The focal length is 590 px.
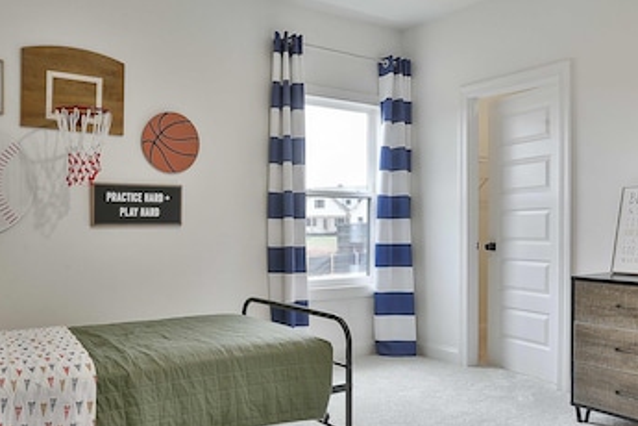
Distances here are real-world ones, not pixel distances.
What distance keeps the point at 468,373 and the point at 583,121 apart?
76.0 inches

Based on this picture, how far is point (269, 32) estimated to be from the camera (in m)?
4.28

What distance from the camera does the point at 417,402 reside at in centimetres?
367

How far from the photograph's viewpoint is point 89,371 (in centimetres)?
218

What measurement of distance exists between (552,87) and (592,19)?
1.67ft

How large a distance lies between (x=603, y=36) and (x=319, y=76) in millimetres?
1939

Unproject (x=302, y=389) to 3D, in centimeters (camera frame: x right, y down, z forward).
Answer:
(-8, 82, 270)

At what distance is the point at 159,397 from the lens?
2305 mm

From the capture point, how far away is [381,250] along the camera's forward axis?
15.7ft

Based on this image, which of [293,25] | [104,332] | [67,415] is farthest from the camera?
[293,25]

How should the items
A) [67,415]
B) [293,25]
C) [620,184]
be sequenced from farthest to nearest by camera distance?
[293,25], [620,184], [67,415]

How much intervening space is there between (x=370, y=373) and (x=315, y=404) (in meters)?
1.64

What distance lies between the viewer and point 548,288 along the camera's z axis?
13.9ft

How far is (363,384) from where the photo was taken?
402cm

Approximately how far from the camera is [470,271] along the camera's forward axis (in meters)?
4.58

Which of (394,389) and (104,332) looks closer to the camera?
(104,332)

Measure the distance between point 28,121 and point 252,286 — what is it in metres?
1.83

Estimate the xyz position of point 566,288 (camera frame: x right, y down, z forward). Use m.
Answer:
(1.63, 0.50, 4.01)

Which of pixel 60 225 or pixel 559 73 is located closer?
pixel 60 225

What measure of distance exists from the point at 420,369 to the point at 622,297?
166 centimetres

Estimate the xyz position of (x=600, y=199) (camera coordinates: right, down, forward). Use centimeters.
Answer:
(175, -9, 381)

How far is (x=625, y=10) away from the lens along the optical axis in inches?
145
